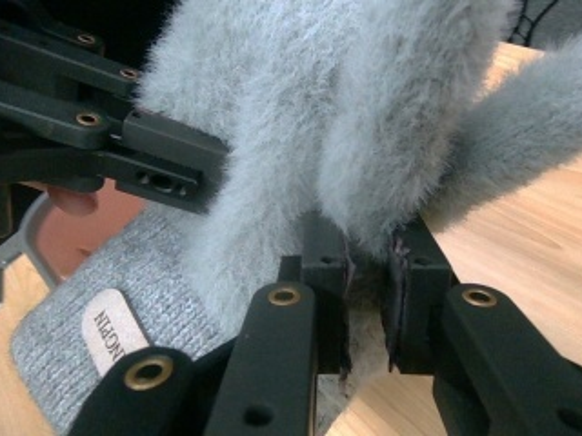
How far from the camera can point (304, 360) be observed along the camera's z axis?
0.176 feet

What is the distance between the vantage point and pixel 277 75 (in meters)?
0.105

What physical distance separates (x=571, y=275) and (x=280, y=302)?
10.49 inches

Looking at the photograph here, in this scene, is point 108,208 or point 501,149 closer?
point 501,149

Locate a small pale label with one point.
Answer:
[117,333]

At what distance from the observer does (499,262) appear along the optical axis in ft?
0.893

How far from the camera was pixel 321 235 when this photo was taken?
0.275 ft

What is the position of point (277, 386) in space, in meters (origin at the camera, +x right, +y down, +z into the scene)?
(-0.002, 0.021, 0.049)

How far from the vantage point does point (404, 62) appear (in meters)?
0.072

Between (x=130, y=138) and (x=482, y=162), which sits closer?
(x=482, y=162)

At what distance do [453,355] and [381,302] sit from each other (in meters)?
0.026

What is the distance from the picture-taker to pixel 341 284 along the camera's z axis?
0.075 meters

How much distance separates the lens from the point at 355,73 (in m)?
0.078

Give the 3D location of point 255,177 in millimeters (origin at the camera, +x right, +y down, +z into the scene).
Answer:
(-10, -11, 112)

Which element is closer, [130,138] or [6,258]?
[130,138]

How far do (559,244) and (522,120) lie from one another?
23.6 centimetres

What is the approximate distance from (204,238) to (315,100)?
5.4 cm

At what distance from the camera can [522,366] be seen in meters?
0.049
